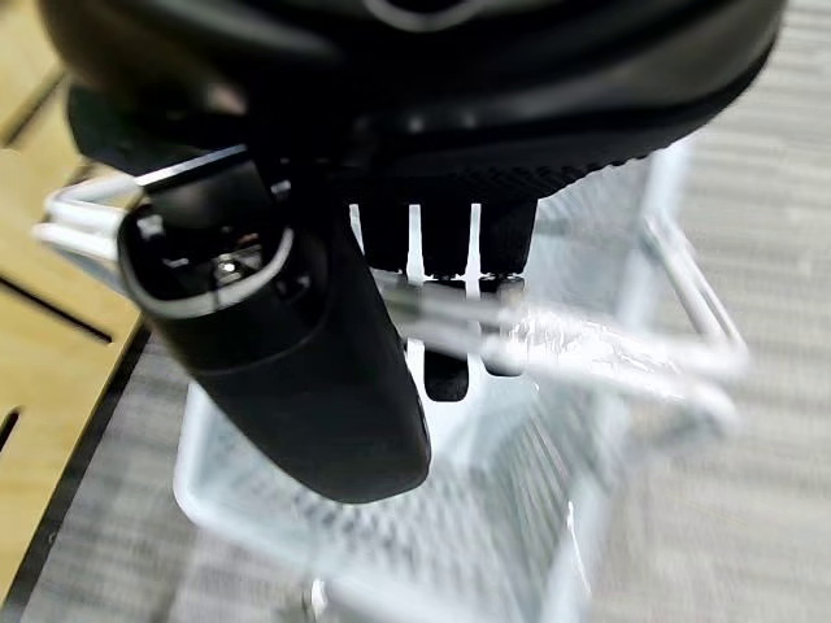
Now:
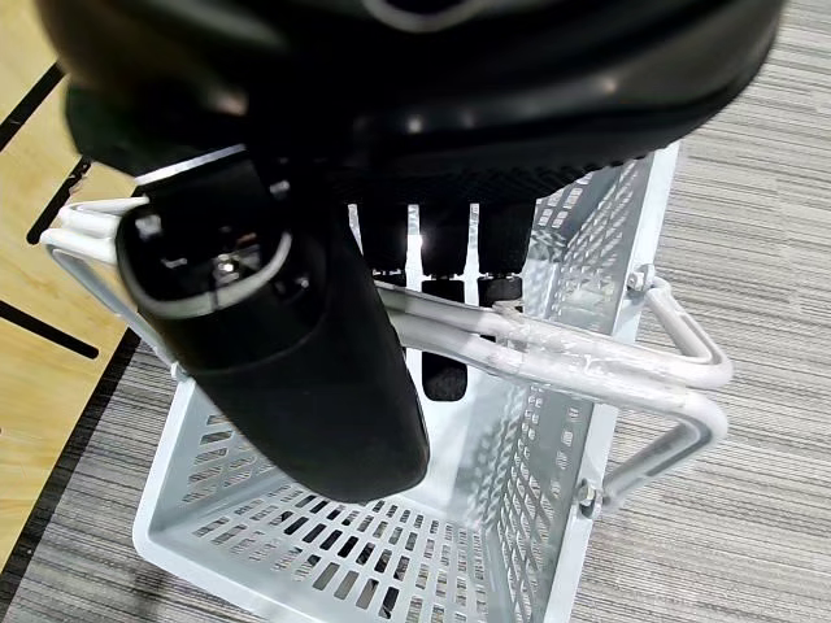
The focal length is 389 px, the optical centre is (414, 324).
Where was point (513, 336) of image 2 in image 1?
moved
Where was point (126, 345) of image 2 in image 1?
[140, 332]
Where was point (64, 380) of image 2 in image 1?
[78, 367]
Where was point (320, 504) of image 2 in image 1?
hidden
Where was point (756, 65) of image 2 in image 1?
on the gripper
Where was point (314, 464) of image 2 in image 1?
on the gripper
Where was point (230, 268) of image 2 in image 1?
on the gripper
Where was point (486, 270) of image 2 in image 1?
on the gripper
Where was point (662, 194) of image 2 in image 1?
hidden
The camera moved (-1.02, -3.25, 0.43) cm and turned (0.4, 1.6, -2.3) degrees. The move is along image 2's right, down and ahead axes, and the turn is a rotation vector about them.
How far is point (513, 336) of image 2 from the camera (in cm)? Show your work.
Same point in image 1: it moved, so can't triangulate
Depth ≈ 9.3 cm
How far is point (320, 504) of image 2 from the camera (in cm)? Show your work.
Same point in image 1: hidden, so can't triangulate
Depth ≈ 32.1 cm
